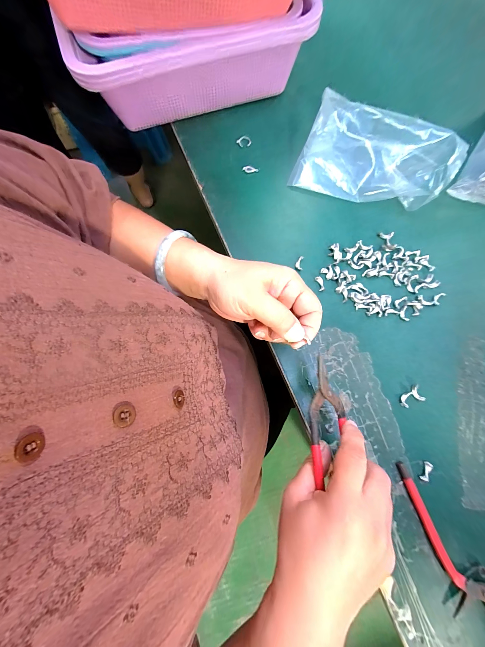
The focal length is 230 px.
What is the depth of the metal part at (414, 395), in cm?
25.9
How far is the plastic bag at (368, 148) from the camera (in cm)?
30.5
